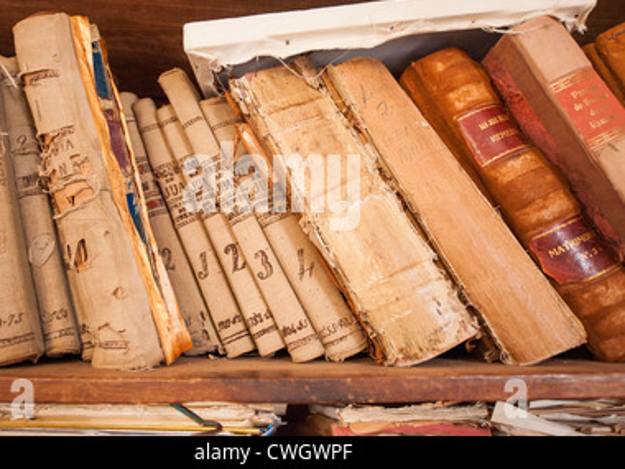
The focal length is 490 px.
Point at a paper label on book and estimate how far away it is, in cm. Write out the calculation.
Position in the image: (592, 107)
Edge pixels: (564, 78), (617, 137)
Apparent size = sqrt((617 - 564)^2 + (137 - 78)^2) = 79 px
Real size ≈ 6.6 cm
Depth = focal length * real size / apparent size = 490 * 6.6 / 79 = 40.9 cm
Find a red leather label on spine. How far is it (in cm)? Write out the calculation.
Position in the image: (573, 252)
Edge pixels: (530, 242), (617, 262)
Apparent size = sqrt((617 - 530)^2 + (262 - 242)^2) = 89 px
Real size ≈ 7.5 cm
Depth = focal length * real size / apparent size = 490 * 7.5 / 89 = 41.3 cm
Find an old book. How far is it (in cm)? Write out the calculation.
Position in the image: (92, 198)
Edge pixels: (40, 17), (138, 366)
Apparent size = sqrt((138 - 40)^2 + (366 - 17)^2) = 362 px
Real size ≈ 32.3 cm
Depth = focal length * real size / apparent size = 490 * 32.3 / 362 = 43.7 cm
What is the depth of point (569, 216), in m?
0.416
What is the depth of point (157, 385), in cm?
39.1
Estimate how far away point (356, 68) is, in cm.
48.1
